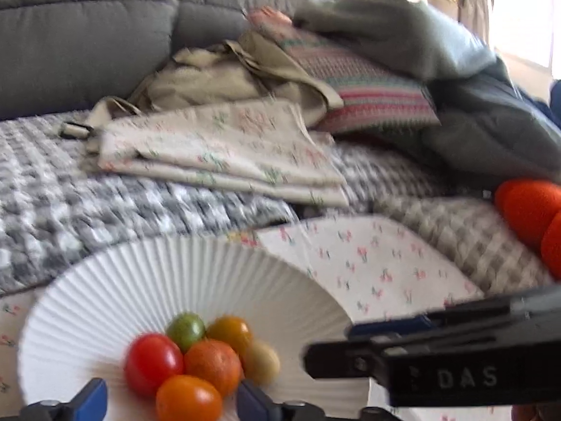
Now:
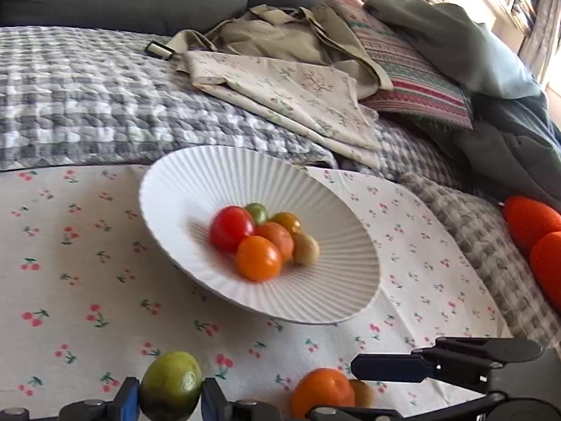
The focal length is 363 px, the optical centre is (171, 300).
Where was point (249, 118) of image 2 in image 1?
[175, 190]
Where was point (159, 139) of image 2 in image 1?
[63, 250]
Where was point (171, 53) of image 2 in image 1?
[88, 131]
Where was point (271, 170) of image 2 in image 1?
[205, 257]
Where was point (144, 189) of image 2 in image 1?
[25, 339]
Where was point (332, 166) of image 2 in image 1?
[290, 221]
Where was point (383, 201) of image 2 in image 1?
[361, 245]
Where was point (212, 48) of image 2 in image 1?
[136, 112]
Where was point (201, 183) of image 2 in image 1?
[112, 301]
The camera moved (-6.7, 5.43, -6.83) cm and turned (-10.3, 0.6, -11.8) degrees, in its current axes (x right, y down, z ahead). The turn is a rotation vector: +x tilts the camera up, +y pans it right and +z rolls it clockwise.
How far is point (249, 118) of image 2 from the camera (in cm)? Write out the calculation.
In image 1: (175, 190)
Lens distortion: too large to triangulate
Depth ≈ 40.4 cm
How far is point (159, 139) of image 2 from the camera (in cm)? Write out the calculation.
In image 1: (63, 250)
Lens distortion: too large to triangulate
Depth ≈ 35.5 cm
